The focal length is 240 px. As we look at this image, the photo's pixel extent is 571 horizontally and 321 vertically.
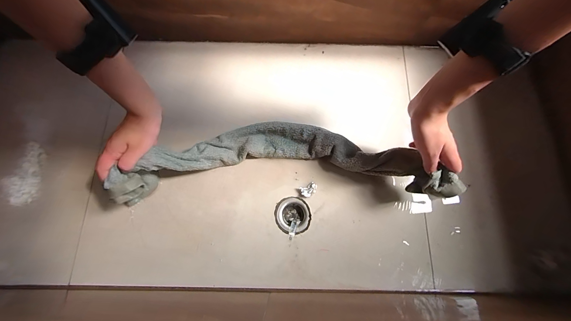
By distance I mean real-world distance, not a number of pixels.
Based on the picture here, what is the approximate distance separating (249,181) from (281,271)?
0.163 m

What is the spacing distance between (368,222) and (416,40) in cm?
38.4

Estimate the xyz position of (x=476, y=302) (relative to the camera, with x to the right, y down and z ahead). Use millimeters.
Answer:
(319, 236, 406)

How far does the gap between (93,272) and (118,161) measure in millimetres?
212

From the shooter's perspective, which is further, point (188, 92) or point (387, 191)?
point (188, 92)

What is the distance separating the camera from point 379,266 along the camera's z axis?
16.18 inches

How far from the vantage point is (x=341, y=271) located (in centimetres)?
40.6

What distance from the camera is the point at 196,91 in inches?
21.65

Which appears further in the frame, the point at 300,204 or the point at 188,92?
the point at 188,92

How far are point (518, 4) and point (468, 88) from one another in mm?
83

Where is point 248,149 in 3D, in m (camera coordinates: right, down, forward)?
(-0.067, -0.019, 0.434)

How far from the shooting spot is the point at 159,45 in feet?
1.694

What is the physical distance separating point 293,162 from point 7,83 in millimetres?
657

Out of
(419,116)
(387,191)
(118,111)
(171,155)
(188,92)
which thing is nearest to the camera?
(419,116)

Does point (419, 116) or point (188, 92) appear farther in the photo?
point (188, 92)

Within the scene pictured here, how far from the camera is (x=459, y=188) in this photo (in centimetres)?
34.0

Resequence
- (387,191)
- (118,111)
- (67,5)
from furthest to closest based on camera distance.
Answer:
1. (118,111)
2. (387,191)
3. (67,5)

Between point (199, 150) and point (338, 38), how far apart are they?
36.3 cm

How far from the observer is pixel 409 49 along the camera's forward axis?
1.691 feet

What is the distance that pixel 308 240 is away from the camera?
0.415m

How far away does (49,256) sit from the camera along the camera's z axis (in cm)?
41.7

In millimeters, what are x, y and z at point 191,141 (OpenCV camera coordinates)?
(-216, -45, 559)

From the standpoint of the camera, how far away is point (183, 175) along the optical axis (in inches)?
17.70
